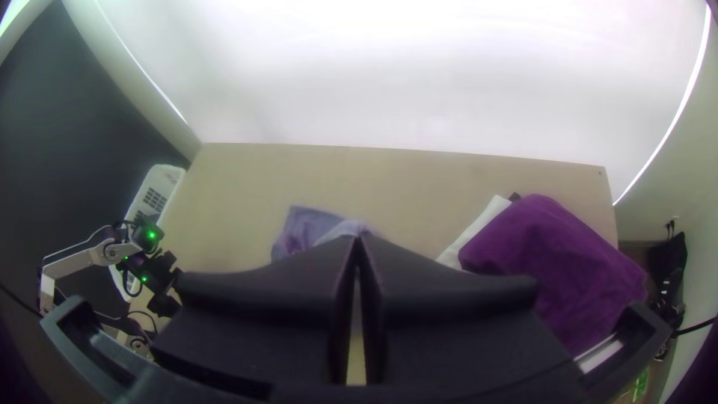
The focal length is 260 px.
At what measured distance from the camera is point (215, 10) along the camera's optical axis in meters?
0.481

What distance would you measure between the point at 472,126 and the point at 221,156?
29.57 inches

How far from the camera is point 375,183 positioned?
52.2 centimetres

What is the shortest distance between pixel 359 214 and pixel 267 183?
0.265 metres

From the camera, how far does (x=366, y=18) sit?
438 millimetres

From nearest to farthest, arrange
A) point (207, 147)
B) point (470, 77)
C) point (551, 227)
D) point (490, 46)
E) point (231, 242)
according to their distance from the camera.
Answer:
point (551, 227) < point (490, 46) < point (470, 77) < point (231, 242) < point (207, 147)

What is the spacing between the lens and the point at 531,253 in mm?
259

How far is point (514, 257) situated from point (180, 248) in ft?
2.561

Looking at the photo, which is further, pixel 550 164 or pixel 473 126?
pixel 473 126

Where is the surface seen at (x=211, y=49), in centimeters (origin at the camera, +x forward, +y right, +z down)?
(60.3, -43.7, -36.2)

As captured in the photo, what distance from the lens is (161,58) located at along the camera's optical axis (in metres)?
0.694

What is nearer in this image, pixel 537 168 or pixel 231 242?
pixel 537 168

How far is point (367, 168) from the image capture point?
1.803 ft

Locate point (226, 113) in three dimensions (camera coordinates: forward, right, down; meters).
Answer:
(0.874, -0.511, -0.224)

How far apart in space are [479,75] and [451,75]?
0.196ft

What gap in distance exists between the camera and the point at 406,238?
0.437 metres

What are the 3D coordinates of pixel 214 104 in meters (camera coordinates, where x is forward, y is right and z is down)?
(0.853, -0.559, -0.259)

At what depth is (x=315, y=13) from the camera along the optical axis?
45.4 centimetres

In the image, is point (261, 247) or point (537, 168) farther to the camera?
point (261, 247)

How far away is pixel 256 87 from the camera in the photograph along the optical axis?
0.705 meters

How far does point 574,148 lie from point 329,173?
63.7 cm

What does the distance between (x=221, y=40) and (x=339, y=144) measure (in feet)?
1.601

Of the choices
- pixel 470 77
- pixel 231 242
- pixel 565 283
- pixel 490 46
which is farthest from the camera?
pixel 231 242
